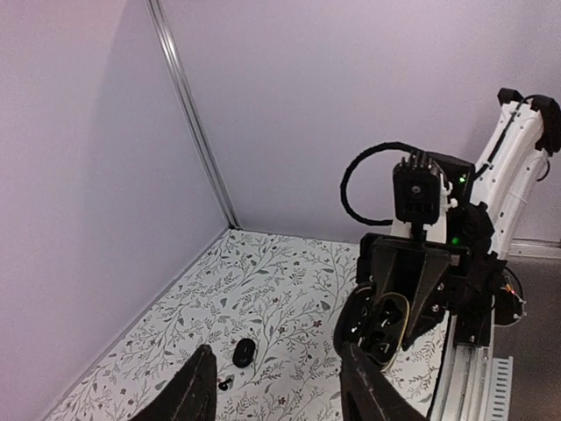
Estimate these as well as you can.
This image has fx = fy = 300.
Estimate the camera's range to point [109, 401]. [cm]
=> 49.0 centimeters
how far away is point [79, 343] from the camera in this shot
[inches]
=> 22.8 inches
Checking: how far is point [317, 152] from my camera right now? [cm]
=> 74.1 centimeters
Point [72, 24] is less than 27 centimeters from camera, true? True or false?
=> false
